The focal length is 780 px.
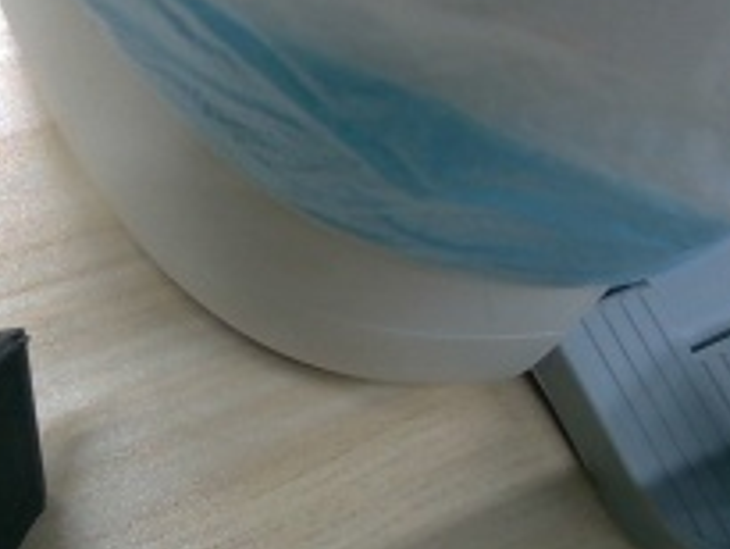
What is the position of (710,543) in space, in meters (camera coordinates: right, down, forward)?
(0.045, 0.035, 0.100)

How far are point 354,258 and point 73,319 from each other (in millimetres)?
50

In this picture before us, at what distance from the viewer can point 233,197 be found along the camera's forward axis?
0.268ft

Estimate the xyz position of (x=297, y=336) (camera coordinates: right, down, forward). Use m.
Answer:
(-0.009, 0.008, 0.100)

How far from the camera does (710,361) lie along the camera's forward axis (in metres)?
0.109

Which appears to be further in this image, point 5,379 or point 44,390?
point 44,390

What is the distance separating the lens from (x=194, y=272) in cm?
10.1

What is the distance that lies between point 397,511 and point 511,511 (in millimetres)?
16

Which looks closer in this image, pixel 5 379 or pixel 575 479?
pixel 5 379

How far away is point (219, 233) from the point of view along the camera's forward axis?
90 millimetres

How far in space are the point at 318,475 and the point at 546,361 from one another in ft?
0.118

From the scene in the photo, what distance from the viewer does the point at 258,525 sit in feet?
0.325

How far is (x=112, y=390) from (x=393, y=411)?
0.039 m

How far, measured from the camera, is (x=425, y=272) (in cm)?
8.1

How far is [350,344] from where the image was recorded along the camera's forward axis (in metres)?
0.097

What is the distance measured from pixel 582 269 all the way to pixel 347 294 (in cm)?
2.6

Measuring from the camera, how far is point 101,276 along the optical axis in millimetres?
114

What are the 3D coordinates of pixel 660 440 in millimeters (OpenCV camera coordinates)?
(40, 22, 104)

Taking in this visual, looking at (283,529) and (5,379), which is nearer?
(5,379)

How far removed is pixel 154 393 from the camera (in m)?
0.106

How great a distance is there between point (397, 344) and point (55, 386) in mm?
48
